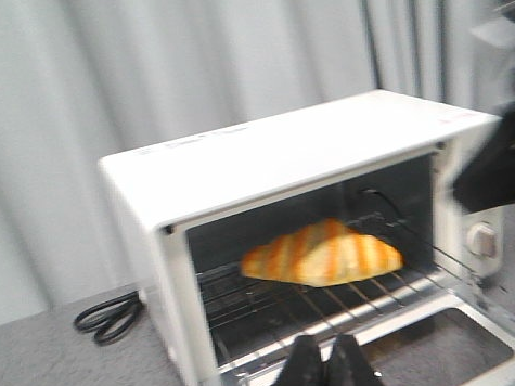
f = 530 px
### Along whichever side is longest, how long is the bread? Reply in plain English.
At its longest, the bread measures roughly 141 millimeters.

